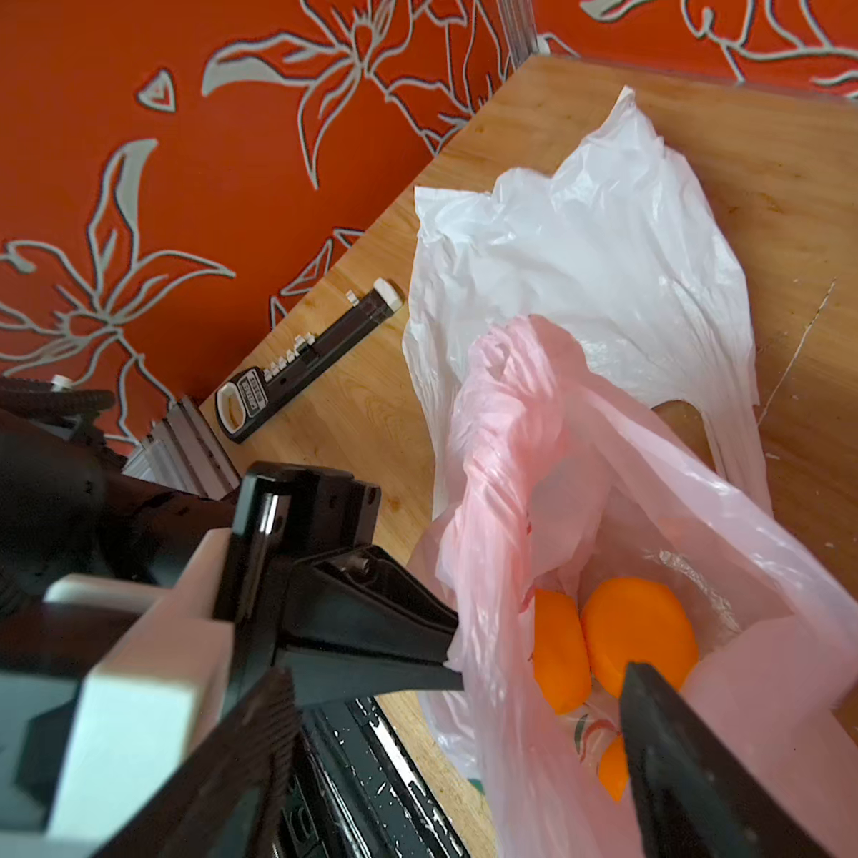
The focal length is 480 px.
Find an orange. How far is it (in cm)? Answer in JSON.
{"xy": [639, 627], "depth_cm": 31.6}
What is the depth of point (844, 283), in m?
0.41
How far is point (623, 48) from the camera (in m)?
0.67
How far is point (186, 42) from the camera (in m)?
0.52
